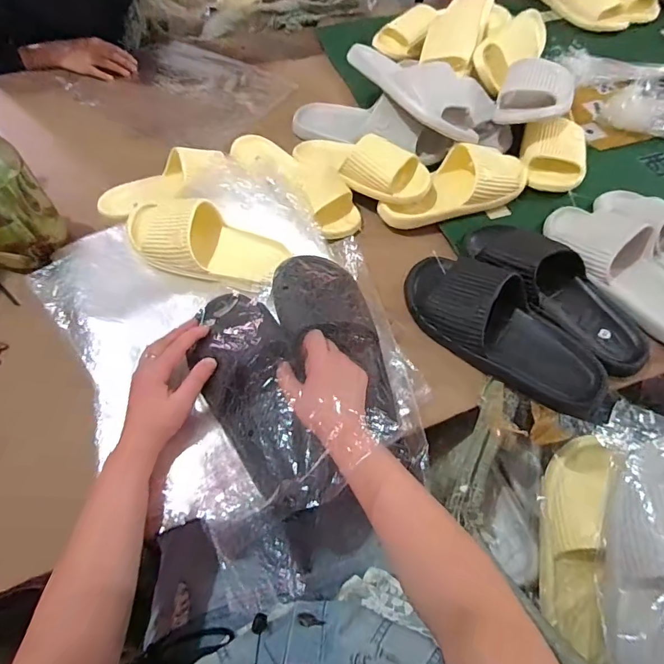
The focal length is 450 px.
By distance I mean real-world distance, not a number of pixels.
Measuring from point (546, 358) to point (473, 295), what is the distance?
11.6 cm

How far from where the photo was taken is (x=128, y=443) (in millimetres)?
474

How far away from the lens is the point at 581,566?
515mm

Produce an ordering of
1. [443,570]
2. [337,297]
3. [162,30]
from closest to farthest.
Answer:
[443,570], [337,297], [162,30]

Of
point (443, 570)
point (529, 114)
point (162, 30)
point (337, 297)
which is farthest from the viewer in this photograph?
point (162, 30)

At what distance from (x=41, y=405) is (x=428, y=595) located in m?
0.564

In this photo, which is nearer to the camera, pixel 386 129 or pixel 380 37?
pixel 386 129

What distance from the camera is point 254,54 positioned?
1.018m

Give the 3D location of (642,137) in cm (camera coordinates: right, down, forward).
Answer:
(58.1, -36.4, 84.0)

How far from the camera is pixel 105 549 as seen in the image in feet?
1.423

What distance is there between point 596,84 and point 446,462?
2.668 ft

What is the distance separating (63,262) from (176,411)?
292mm

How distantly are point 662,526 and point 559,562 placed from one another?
0.129 meters

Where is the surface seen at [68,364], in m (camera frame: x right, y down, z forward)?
(-0.386, 0.048, 0.657)

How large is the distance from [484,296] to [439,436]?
20.1 centimetres

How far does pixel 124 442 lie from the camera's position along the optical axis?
477 millimetres

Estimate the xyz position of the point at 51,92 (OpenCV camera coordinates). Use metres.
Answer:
(-0.571, -0.488, 0.917)

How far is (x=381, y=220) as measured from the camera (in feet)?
2.307

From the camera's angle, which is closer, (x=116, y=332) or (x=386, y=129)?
(x=116, y=332)

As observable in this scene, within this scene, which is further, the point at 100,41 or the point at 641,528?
the point at 100,41

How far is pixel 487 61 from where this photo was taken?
32.08 inches

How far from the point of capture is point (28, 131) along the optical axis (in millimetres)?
888

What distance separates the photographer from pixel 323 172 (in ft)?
2.186
